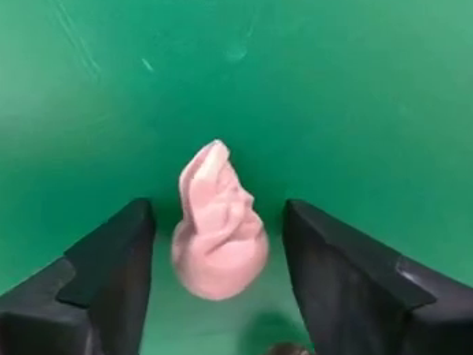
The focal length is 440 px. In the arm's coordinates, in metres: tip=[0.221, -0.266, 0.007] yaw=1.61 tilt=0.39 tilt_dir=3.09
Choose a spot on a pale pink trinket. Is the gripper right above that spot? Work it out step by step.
Pale pink trinket: at (216, 230)
Going straight down, the gripper lands at: (217, 221)
Offset right in the image ≈ -0.002 m
Offset up in the image ≈ 0.000 m
Image right, in the arm's axes = (cos(yaw), sin(yaw)) = (cos(1.61), sin(1.61)) = (-0.039, 0.999)
Image up, in the arm's axes = (-sin(yaw), cos(yaw)) = (-0.999, -0.039)
Move = offset right · image right + offset up · image up = -0.002 · (-0.039, 0.999) + 0.000 · (-0.999, -0.039) = (0.000, -0.002) m
Target = tip + move = (0.221, -0.266) + (0.000, -0.002) = (0.221, -0.268) m
Length of the move = √(0.000² + (-0.002)²) = 0.002 m
Lined up (within 0.02 m)? 0.002 < 0.02, so yes
